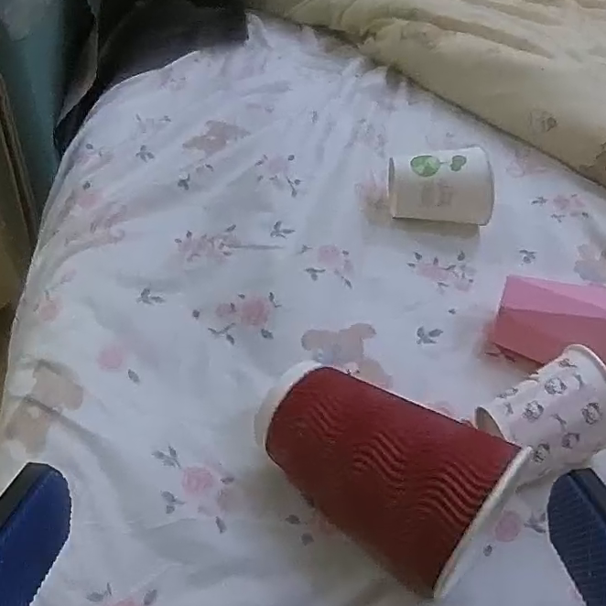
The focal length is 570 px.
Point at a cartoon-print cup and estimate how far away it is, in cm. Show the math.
Pixel: (433, 186)
Endpoints: (441, 151), (441, 221)
Span in pixels = 221 − 151 = 70 px
Real span ≈ 5.7 cm
Distance from the camera = focal length × real span / span in pixels = 570 × 5.7 / 70 = 46.4 cm
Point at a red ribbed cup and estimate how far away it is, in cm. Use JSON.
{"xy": [393, 471], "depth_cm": 23.8}
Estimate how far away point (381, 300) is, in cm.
40.0
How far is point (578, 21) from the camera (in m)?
0.690
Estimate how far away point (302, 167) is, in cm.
49.7
